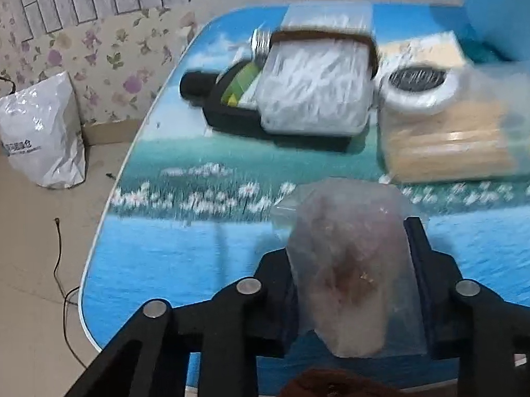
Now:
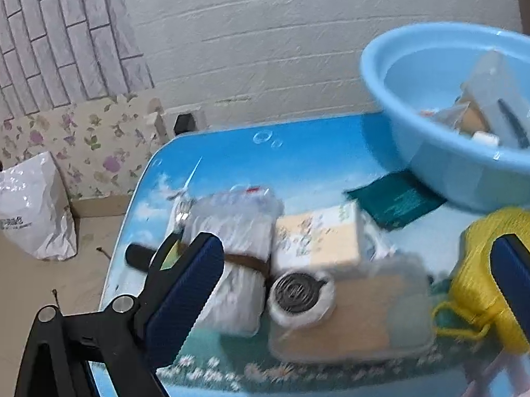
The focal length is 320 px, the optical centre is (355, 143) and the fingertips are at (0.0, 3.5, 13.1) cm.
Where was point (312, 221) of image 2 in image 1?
[410, 44]
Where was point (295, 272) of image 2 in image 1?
[409, 66]
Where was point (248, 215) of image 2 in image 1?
[358, 14]
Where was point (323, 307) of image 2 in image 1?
[450, 87]
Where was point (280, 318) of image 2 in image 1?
[402, 99]
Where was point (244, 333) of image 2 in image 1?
[353, 124]
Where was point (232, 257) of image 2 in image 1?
[348, 36]
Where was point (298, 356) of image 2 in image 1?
[419, 151]
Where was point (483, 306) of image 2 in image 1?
out of view
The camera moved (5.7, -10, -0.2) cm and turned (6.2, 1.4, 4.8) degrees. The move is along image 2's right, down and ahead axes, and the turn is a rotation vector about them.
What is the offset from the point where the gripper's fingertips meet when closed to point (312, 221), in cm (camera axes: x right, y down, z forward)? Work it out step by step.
In image 1: (410, 44)
Lens distortion: small
Without the rotation = (410, 44) rotated by (-6.2, -1.4, -4.8) degrees = (394, 77)
Disparity in y = 77 - 221 = -144 px
Pixels from centre = 77 - 143 = -66 px
Depth = (focal length * move down - pixels from centre * move ahead) / disparity = (320 * (-10) - (-66) * (-0.2)) / (-144) = (-3200 - 13.2) / (-144) = -3213.2 / (-144) = 22.3 cm
Right of the camera ~ -3.1 cm
Down from the camera ~ 5.6 cm
Offset = (right, down, depth) - fingertips = (-3.1, 5.6, 22.3) - (0.0, 3.5, 13.1) = (-3.1, 2.1, 9.2) cm
Between the fingers? no
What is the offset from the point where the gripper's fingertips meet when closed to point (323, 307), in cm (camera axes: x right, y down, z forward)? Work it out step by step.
In image 1: (450, 87)
Lens distortion: too large to triangulate
Depth ~ 15.2 cm
Right of the camera ~ -1.7 cm
Down from the camera ~ 8.6 cm
Offset = (right, down, depth) - fingertips = (-1.7, 8.6, 15.2) - (0.0, 3.5, 13.1) = (-1.7, 5.1, 2.1) cm
Between the fingers? no
